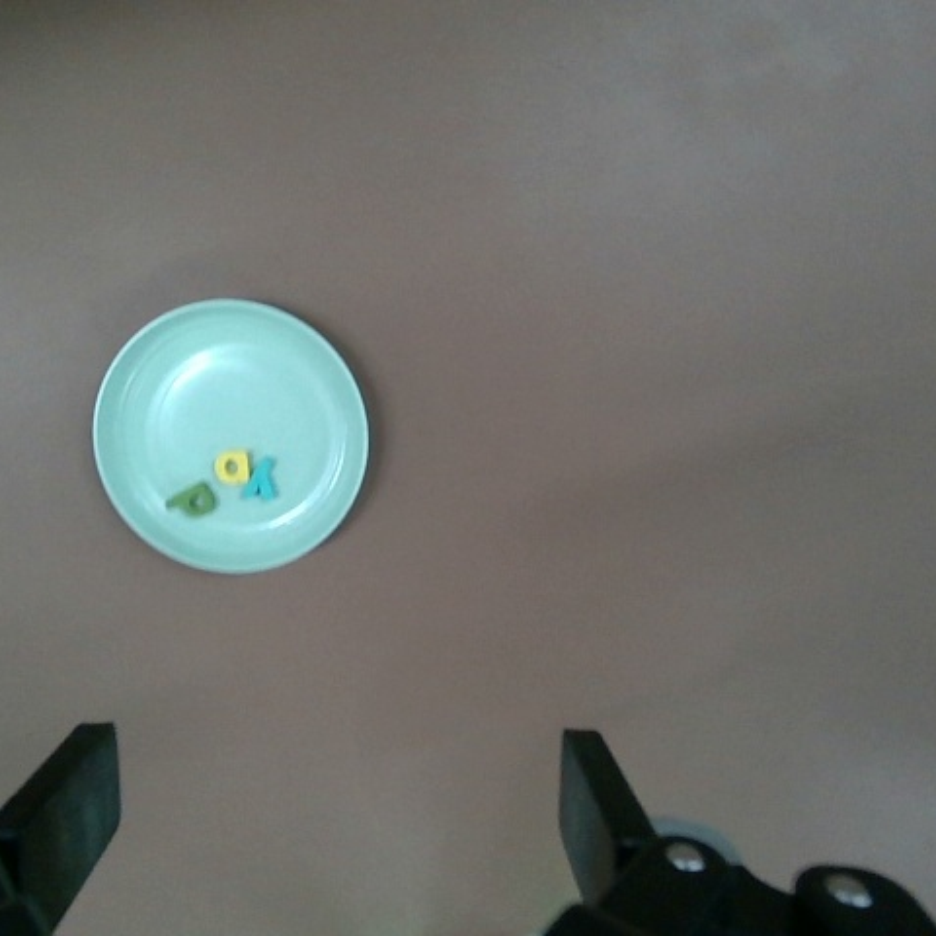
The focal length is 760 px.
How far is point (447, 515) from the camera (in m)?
0.585
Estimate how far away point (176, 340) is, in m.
0.541
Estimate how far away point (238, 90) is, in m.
0.520
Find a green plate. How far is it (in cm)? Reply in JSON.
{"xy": [225, 375], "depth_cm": 55.4}
